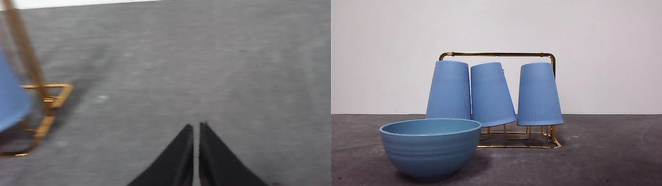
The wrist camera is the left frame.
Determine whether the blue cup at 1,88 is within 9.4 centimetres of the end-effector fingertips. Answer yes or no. no
